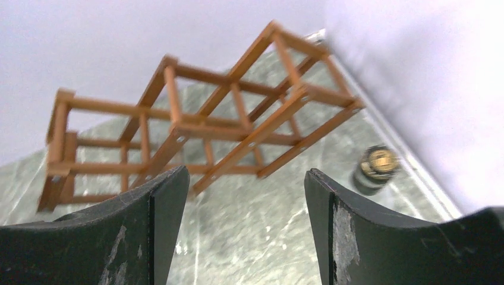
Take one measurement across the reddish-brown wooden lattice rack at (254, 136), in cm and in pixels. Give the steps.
Real span ≈ 40.8 cm
Edge pixels: (47, 169), (341, 76)
Span in pixels = √((341 - 47)² + (169 - 76)²) = 308 px
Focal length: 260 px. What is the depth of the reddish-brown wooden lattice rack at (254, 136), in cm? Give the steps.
Depth = focal length × real span / span in pixels = 260 × 40.8 / 308 = 34.4 cm
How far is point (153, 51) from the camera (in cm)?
53.2
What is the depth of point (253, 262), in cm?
43.7
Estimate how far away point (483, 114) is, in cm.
34.6
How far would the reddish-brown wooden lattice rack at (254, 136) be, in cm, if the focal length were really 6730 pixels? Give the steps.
Depth = focal length × real span / span in pixels = 6730 × 40.8 / 308 = 891.5 cm
